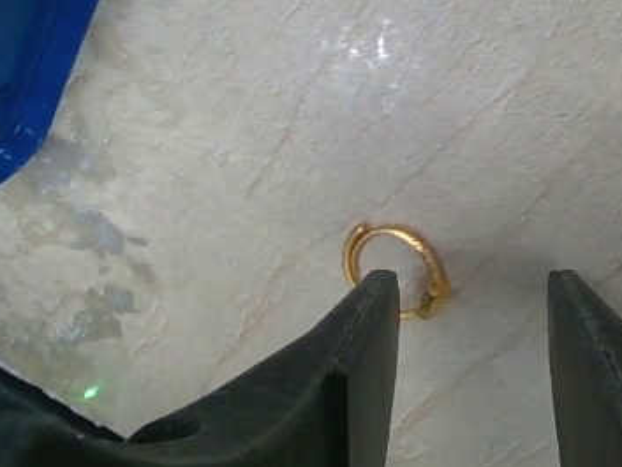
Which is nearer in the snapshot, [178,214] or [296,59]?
[296,59]

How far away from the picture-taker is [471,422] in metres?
0.173

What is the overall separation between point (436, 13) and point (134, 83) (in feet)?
0.237

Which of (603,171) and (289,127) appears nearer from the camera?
(603,171)

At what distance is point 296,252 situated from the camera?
176 millimetres

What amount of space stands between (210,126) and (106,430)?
0.349 ft

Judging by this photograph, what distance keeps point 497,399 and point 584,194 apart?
0.176 feet

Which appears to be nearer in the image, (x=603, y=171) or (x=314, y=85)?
(x=603, y=171)

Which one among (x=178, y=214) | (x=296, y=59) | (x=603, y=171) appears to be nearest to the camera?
(x=603, y=171)

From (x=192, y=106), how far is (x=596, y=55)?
8.7cm

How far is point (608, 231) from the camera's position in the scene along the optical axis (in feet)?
0.455

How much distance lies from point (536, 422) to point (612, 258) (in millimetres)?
45

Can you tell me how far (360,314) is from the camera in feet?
0.387

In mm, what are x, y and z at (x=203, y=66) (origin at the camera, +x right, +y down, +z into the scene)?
(-22, -35, 167)

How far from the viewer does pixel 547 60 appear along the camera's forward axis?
13.2 centimetres

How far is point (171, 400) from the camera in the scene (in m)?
0.216

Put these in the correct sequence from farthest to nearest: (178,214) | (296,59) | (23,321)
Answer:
(23,321) → (178,214) → (296,59)

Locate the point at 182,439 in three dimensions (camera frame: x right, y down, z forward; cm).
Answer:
(-1.1, 1.9, 7.5)

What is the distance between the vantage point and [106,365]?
0.221 m

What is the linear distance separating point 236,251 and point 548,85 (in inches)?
3.29

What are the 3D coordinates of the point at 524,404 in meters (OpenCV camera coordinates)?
(0.047, 0.038, 0.164)

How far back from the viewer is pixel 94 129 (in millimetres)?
188

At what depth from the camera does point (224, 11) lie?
15.9cm
